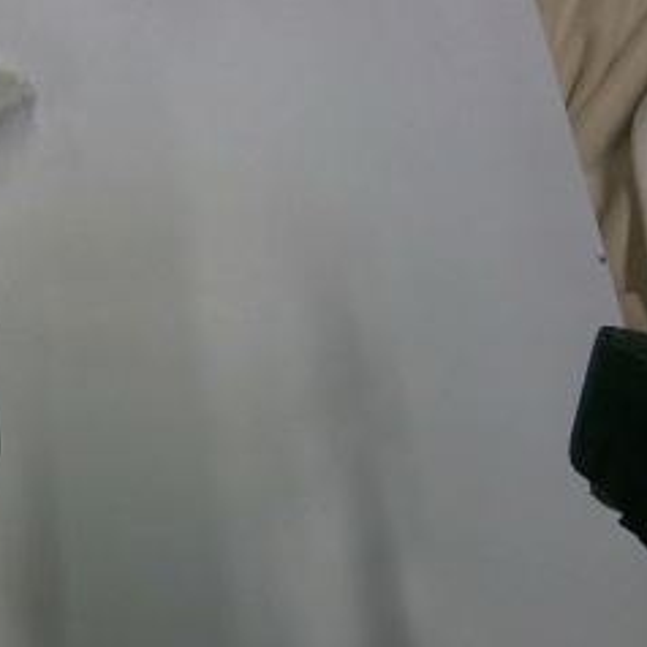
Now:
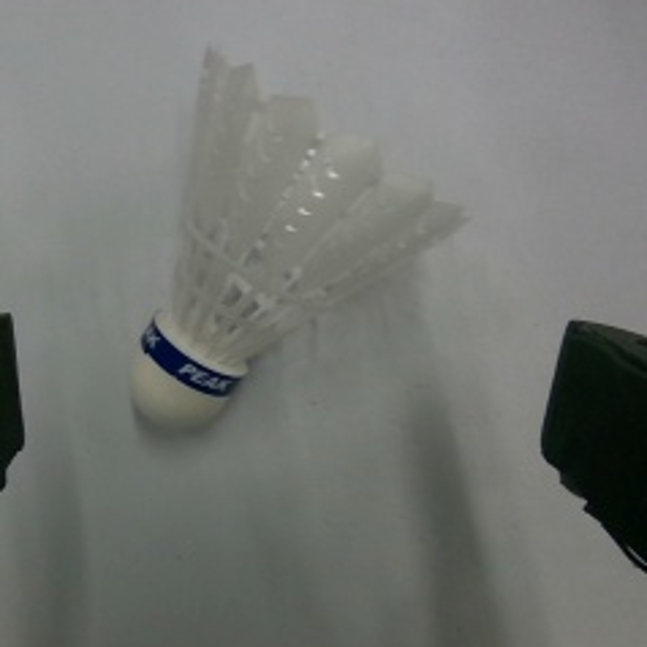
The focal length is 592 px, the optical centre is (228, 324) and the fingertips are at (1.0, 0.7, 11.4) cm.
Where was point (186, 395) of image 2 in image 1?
out of view
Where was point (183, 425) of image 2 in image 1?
out of view
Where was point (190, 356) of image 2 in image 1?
out of view
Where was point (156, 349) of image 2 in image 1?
out of view
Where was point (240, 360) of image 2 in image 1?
out of view
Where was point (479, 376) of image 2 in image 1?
[64, 193]
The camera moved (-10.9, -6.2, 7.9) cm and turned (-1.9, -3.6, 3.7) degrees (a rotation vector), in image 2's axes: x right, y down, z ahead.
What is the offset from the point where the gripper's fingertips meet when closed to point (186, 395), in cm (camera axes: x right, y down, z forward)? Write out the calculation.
Same point in image 1: out of view, so can't triangulate
Depth ≈ 13.3 cm
Right of the camera = (x - centre x) × depth / focal length = (186 - 228) × 13.3 / 592 = -0.9 cm
Down from the camera = (y - centre y) × depth / focal length = (395 - 324) × 13.3 / 592 = 1.6 cm
From the fingertips = (right, down, depth) - fingertips = (-0.9, 1.6, 13.3) - (1.0, 0.7, 11.4) = (-1.9, 0.9, 1.9) cm
If I closed now, would that point be between the fingertips? no
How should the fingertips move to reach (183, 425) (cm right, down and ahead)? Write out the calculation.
Same point in image 1: out of view, so can't triangulate
Depth ≈ 13.9 cm
Right of the camera = (x - centre x) × depth / focal length = (183 - 228) × 13.9 / 592 = -1.1 cm
Down from the camera = (y - centre y) × depth / focal length = (425 - 324) × 13.9 / 592 = 2.4 cm
From the fingertips = (right, down, depth) - fingertips = (-1.1, 2.4, 13.9) - (1.0, 0.7, 11.4) = (-2.1, 1.7, 2.5) cm
If I closed now, would that point be between the fingertips? no
